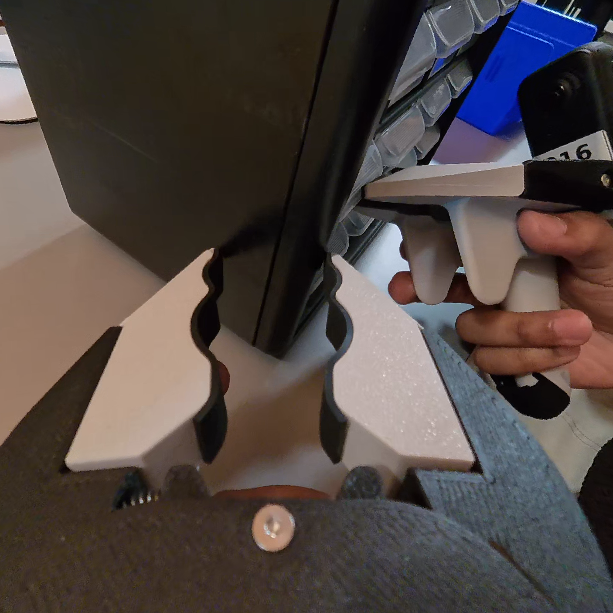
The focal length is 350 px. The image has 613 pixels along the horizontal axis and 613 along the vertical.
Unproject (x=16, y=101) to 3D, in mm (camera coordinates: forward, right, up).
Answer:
(277, -255, 180)

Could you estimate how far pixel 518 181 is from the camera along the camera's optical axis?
0.15 m

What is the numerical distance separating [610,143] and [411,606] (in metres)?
0.25

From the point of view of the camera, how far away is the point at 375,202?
0.16m

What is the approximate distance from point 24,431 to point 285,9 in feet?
0.35

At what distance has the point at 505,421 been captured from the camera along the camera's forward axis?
75 millimetres

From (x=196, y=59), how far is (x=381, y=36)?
54mm

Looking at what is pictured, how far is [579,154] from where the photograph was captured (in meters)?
0.21

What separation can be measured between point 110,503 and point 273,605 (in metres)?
0.03

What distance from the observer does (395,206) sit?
0.554 ft

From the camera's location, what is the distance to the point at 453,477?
0.07 meters

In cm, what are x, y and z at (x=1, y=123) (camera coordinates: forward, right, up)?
(26.1, -25.3, 15.2)

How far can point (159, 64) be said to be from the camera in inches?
4.07

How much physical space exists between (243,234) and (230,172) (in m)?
0.03

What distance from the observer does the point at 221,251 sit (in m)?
0.15

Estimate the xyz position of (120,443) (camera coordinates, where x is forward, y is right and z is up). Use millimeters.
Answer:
(64, -35, -25)

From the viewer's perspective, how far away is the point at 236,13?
83 mm
